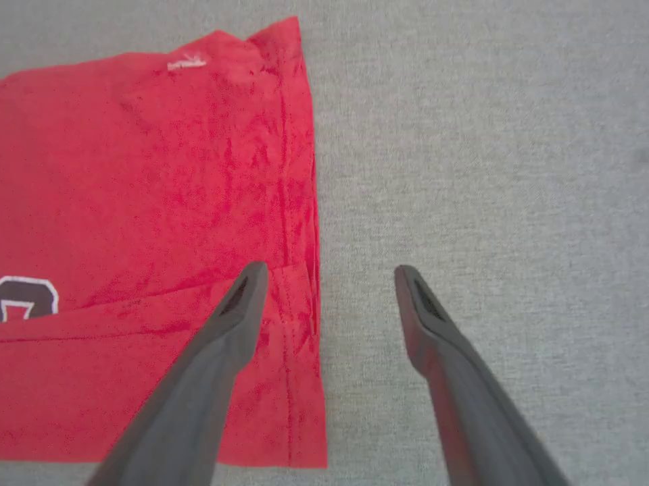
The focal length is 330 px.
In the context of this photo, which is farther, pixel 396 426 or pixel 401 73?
pixel 401 73

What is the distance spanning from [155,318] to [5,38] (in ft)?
0.83

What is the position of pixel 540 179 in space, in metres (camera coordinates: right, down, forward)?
(0.113, -0.034, 0.175)

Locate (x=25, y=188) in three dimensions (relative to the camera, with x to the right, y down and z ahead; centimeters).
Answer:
(-17.9, -3.3, 19.2)

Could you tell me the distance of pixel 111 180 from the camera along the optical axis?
187 millimetres

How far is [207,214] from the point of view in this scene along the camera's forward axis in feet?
0.58

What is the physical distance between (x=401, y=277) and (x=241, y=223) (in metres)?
0.10

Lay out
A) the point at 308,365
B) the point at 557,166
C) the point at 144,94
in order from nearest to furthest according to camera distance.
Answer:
1. the point at 308,365
2. the point at 557,166
3. the point at 144,94

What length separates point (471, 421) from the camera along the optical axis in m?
0.06

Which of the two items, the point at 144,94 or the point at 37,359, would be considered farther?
the point at 144,94

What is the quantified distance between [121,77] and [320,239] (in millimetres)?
167

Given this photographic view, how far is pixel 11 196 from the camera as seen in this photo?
7.53 inches

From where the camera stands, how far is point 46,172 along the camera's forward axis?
0.632ft

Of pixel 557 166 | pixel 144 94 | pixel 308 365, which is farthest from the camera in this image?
pixel 144 94

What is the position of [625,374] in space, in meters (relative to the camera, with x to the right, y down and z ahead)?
(0.144, 0.063, 0.157)

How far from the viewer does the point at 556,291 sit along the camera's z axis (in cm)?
16.4

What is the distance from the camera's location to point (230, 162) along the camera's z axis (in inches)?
7.15

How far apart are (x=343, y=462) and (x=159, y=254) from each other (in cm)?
13.8

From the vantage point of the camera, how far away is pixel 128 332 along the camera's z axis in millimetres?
169

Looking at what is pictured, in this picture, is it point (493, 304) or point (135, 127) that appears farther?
point (135, 127)

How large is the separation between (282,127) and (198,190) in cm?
5.8

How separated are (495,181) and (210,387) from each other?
168mm

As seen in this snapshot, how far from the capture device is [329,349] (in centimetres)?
16.3
